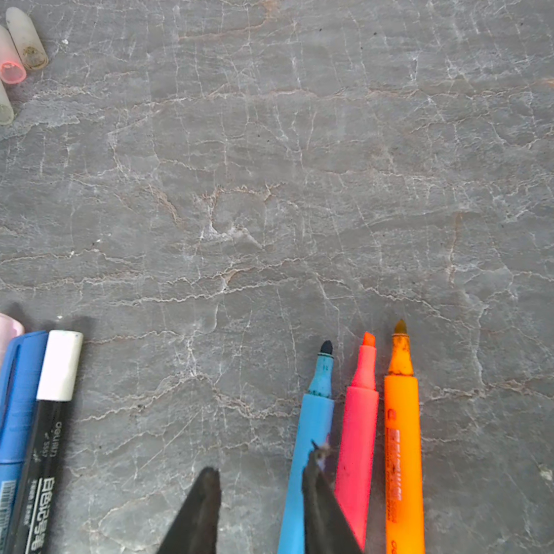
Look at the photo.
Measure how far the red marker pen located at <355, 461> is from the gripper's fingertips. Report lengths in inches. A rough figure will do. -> 3 in.
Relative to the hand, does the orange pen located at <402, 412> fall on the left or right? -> Right.
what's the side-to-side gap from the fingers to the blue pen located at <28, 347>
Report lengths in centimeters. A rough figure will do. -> 11 cm left.
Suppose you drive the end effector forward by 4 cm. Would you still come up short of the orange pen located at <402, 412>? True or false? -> True.
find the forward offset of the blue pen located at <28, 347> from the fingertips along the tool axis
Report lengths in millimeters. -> 77 mm.
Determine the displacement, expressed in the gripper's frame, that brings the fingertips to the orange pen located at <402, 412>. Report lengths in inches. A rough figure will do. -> 3 in right, then 1 in down, then 2 in forward.
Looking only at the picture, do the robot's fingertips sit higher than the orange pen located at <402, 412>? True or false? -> False.
